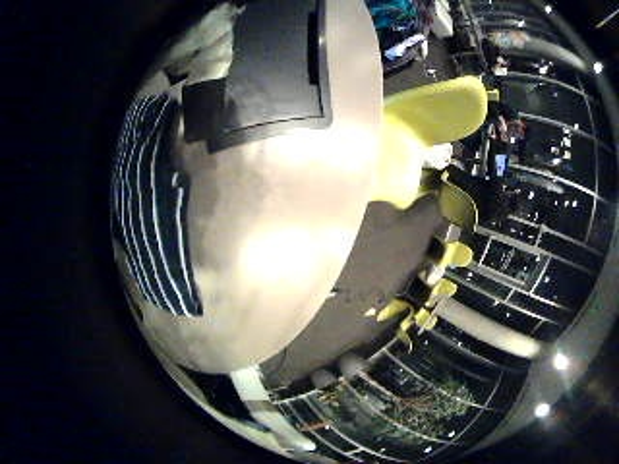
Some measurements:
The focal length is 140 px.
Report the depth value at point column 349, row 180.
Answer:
about 19.7 centimetres
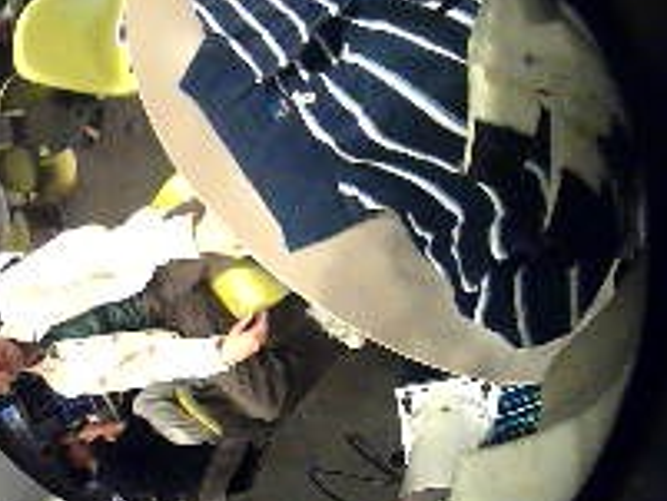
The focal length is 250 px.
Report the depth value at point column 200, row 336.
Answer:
about 59.5 centimetres
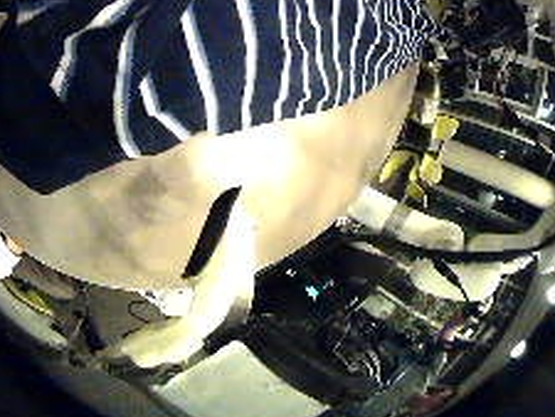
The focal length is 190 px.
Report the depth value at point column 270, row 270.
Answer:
about 46.0 centimetres
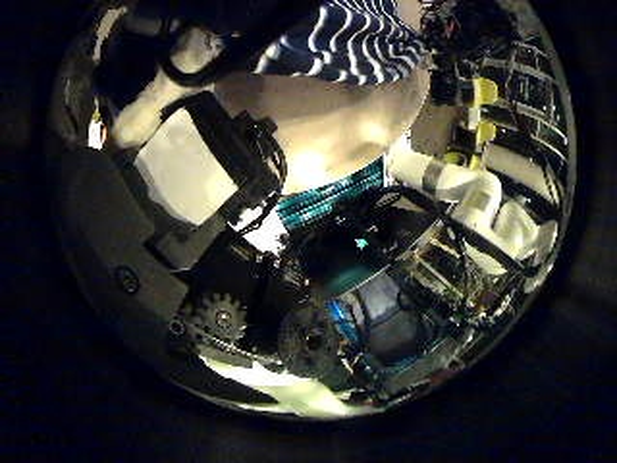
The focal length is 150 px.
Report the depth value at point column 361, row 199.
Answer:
about 41.5 centimetres
